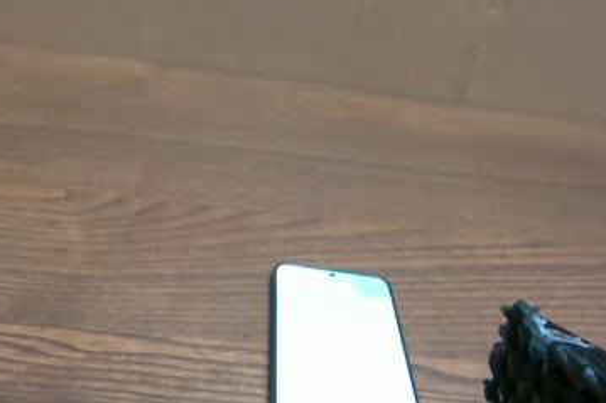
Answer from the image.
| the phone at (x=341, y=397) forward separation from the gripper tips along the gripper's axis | 12.0cm |
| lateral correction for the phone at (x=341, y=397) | Right |
